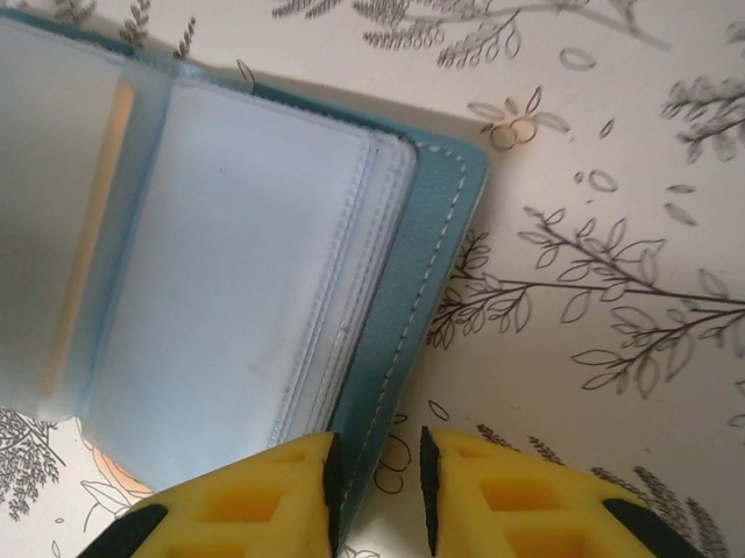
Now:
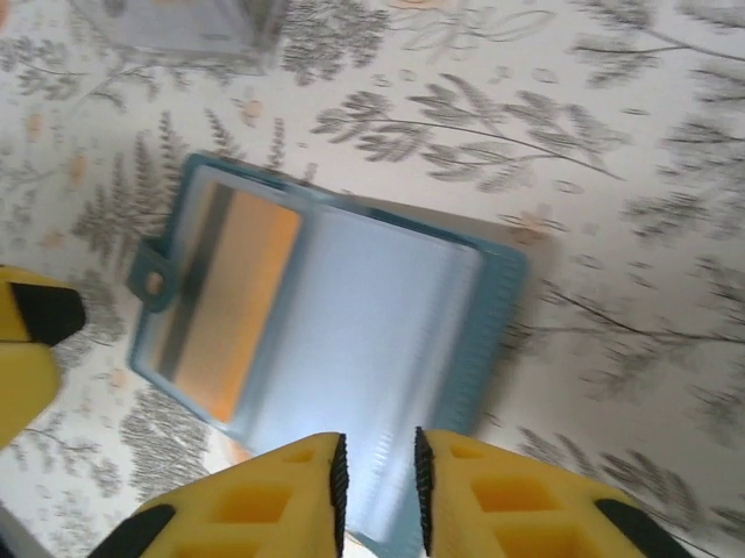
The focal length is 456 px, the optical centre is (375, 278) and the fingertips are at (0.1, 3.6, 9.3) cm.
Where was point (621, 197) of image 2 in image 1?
[657, 74]
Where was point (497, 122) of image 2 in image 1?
out of view
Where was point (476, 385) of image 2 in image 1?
[406, 352]
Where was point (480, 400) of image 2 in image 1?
[412, 377]
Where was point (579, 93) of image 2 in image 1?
out of view
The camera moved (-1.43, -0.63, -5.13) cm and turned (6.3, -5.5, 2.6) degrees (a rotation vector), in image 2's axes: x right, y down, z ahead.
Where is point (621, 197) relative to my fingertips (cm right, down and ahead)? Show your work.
Match in image 1: (657, 74)
Lens distortion: small
With the camera's turn undone = (657, 74) rotated by (-6.3, 5.5, -2.6) degrees = (698, 107)
Disparity in y = 107 - 197 = -90 px
Pixels from centre = 107 - 278 = -171 px
Depth = (focal length * move down - pixels from centre * move ahead) / disparity = (456 * (-0.63) - (-171) * (-5.13)) / (-90) = (-287.28 - 877.23) / (-90) = -1164.51 / (-90) = 12.9 cm
Right of the camera = (x - centre x) * depth / focal length = (621 - 375) * 12.9 / 456 = 7.0 cm
Down from the camera = (y - centre y) * depth / focal length = (197 - 278) * 12.9 / 456 = -2.3 cm
Offset = (right, down, depth) - fingertips = (7.0, -2.3, 12.9) - (0.1, 3.6, 9.3) = (6.9, -5.9, 3.6) cm
Would the fingertips close on that exact spot? no
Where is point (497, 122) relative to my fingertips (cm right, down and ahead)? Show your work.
Match in image 1: out of view, so can't triangulate
Depth by eye ~ 14.7 cm
Right of the camera = (x - centre x) * depth / focal length = (497 - 375) * 14.7 / 456 = 3.9 cm
Down from the camera = (y - centre y) * depth / focal length = (122 - 278) * 14.7 / 456 = -5.0 cm
Offset = (right, down, depth) - fingertips = (3.9, -5.0, 14.7) - (0.1, 3.6, 9.3) = (3.8, -8.6, 5.4) cm
Would the fingertips close on that exact spot? no
